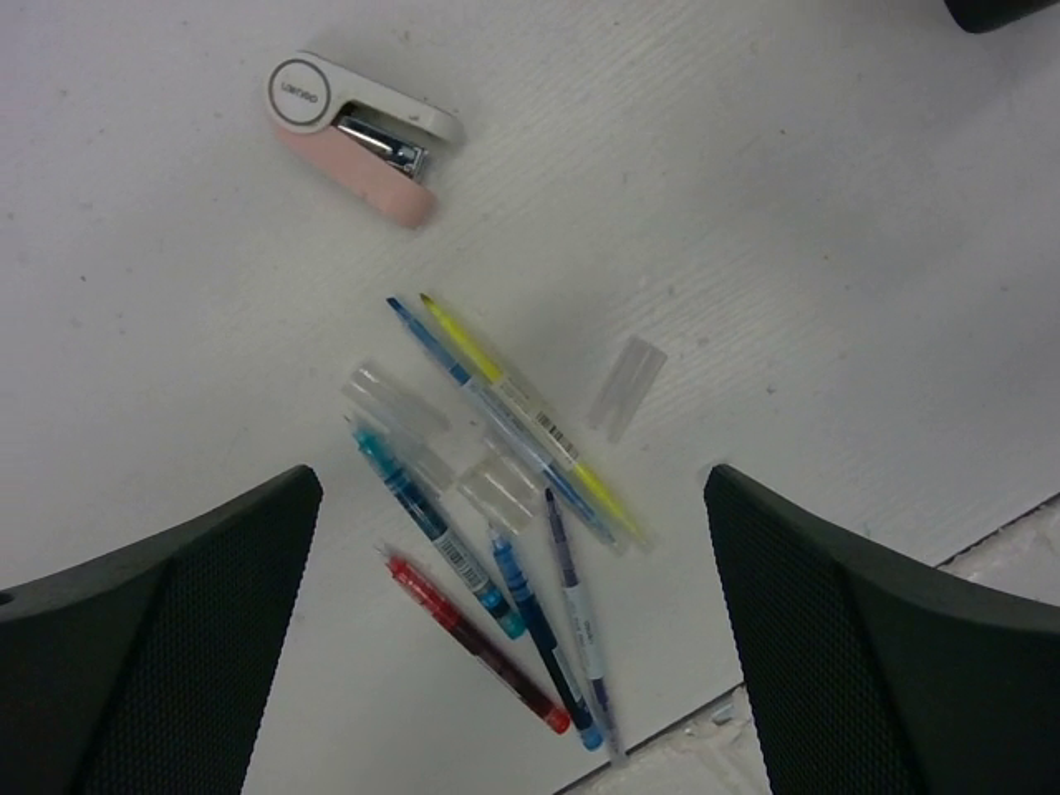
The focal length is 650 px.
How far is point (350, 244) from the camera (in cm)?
25.3
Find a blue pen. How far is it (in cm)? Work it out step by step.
Position in the image: (403, 487)
Opposite edges: (356, 427), (520, 634)
Size in pixels = √((520 − 356)² + (634 − 427)²) = 264 px
Actual size ≈ 11.6 cm
Distance from the camera = focal length × actual size ÷ size in pixels = 650 × 11.6 ÷ 264 = 28.6 cm
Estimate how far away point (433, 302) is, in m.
0.257
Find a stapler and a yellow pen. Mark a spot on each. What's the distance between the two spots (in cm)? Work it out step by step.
Stapler: pixel (366, 133), depth ≈ 22.4 cm
Yellow pen: pixel (509, 388), depth ≈ 26.3 cm
Difference in the image plane ≈ 10.0 cm
Depth difference = 26.3 − 22.4 = 3.9 cm
Straight-line distance = √(difference in the image plane² + depth difference²) = √(10.0² + 3.9²) = 10.7 cm
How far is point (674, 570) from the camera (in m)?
0.287
